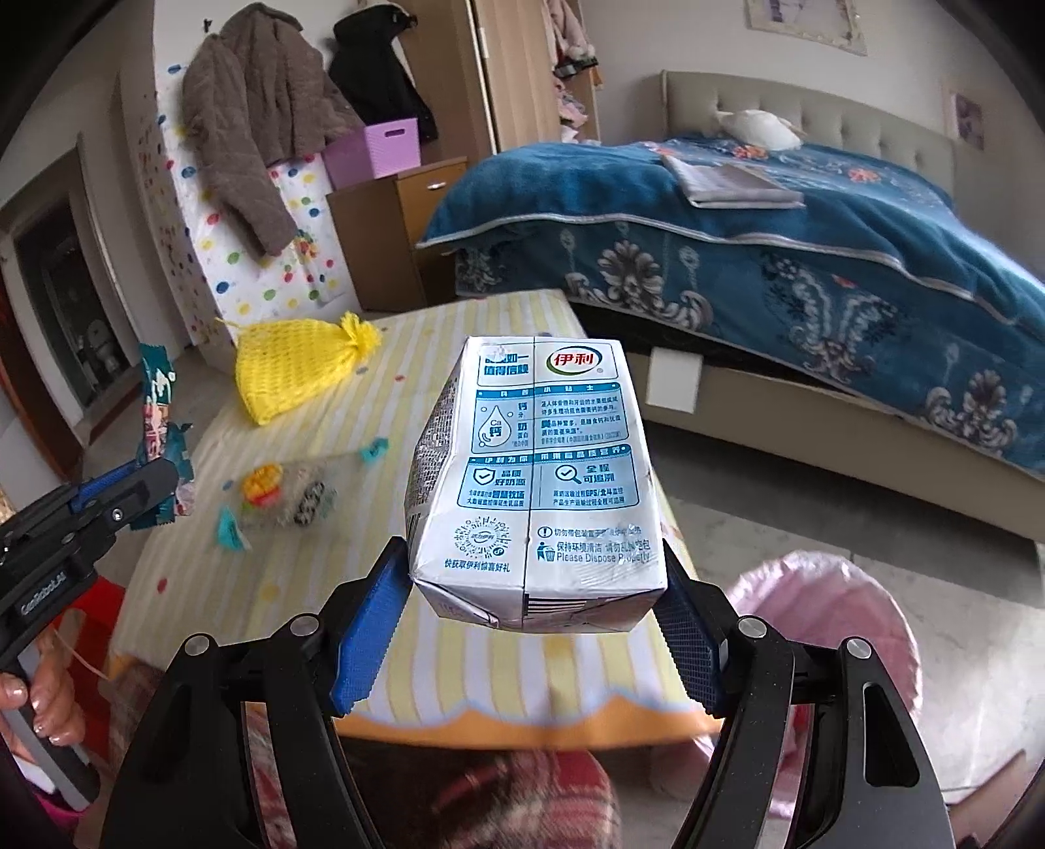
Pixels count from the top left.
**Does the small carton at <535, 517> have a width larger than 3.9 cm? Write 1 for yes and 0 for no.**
1

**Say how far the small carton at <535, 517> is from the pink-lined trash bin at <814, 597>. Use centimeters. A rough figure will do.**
41 cm

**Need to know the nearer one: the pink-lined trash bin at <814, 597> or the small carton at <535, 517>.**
the small carton

